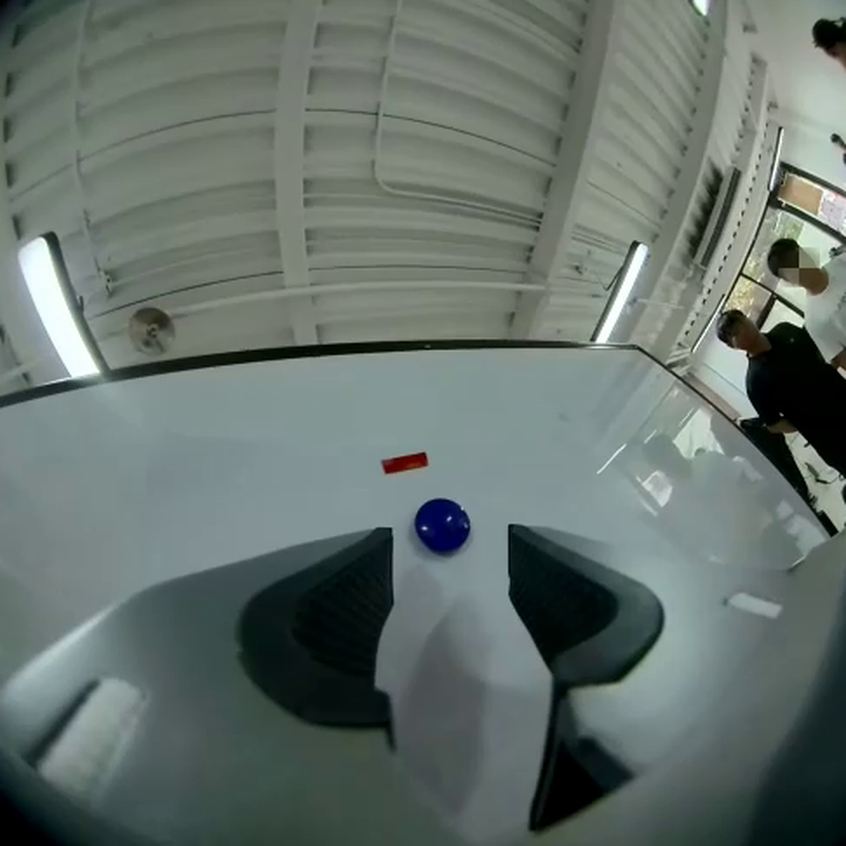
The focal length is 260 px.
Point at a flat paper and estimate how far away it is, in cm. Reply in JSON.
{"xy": [404, 463], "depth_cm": 15.2}
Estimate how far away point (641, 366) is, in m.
0.430
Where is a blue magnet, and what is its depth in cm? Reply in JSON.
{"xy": [441, 526], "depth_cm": 11.8}
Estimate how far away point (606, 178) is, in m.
1.386
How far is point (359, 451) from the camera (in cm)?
15.1
